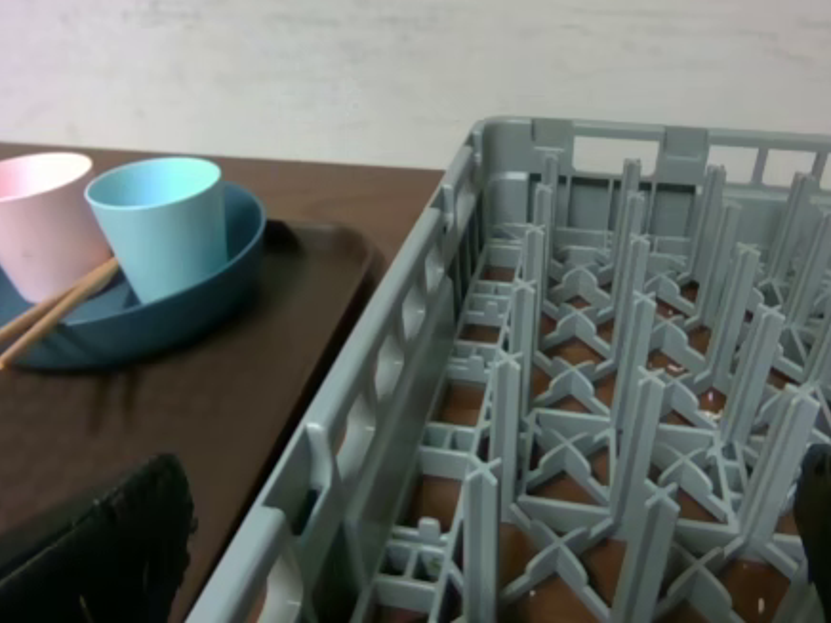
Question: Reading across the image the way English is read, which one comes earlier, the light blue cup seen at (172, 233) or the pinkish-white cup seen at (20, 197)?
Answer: the pinkish-white cup

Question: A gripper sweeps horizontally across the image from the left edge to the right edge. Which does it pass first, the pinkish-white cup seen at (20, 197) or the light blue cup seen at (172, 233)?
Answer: the pinkish-white cup

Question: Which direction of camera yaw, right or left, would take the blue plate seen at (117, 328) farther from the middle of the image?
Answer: right

